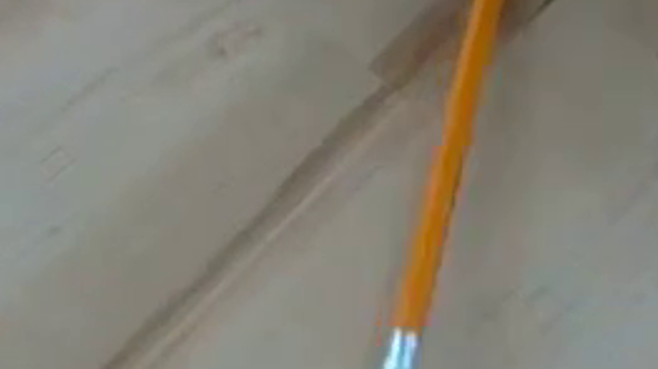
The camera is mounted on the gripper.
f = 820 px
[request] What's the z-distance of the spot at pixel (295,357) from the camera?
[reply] I'd say 19.4 cm.
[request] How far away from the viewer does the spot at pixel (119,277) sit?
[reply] The spot at pixel (119,277) sits about 19.8 cm away.
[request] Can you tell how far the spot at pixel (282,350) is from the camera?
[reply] Its depth is about 19.4 cm.
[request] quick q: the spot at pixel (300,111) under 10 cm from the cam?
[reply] No
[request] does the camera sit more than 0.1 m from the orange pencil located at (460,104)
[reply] Yes
